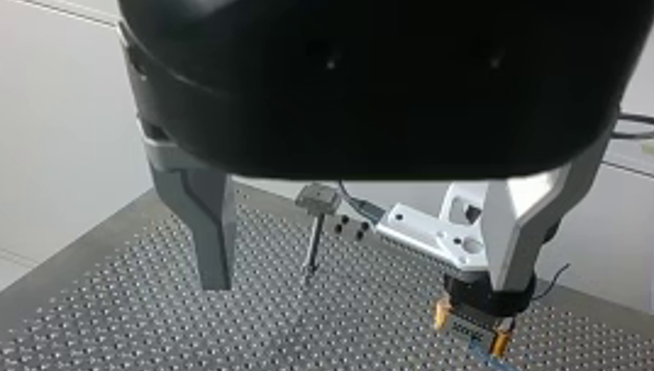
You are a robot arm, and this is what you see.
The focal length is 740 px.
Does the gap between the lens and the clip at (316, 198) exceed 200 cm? nope
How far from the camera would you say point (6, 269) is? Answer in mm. Looks like 1953 mm.
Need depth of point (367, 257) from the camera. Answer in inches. Roughly 37.1 in.
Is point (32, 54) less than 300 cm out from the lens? yep
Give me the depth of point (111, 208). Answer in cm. It's roughly 177.4 cm from the lens.
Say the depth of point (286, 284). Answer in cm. Around 84.8 cm.
